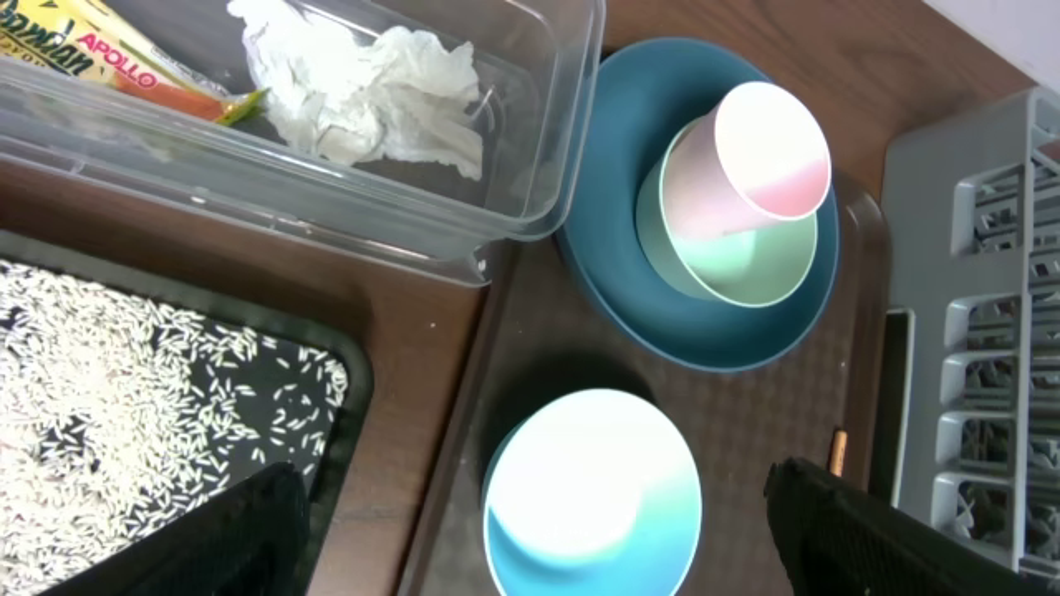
Where should a highlight box go to cover the pink cup, left or right?
=> right
If the pink cup were pushed sideways until it fit snugly against the tissue, which way would it travel in the photo, right or left?
=> left
